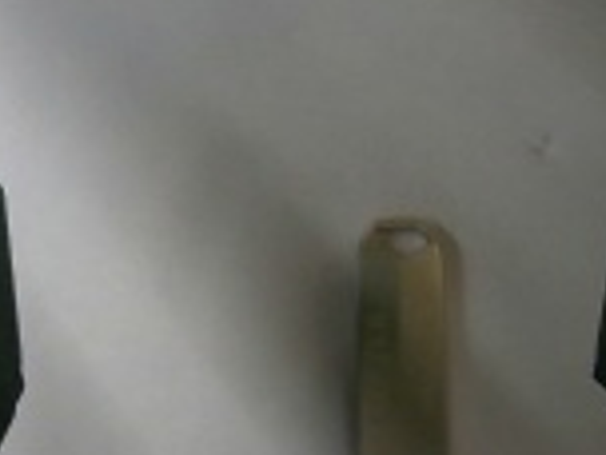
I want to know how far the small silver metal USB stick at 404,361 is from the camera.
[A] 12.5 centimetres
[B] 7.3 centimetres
A
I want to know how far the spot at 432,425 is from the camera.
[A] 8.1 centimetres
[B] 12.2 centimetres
B
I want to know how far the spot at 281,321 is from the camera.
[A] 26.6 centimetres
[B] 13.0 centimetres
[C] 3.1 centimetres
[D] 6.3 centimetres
B
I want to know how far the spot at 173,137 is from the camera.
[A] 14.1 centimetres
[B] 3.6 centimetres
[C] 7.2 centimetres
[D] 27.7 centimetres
A
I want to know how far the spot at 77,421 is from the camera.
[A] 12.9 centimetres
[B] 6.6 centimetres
A
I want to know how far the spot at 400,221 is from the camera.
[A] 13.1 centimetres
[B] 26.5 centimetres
A
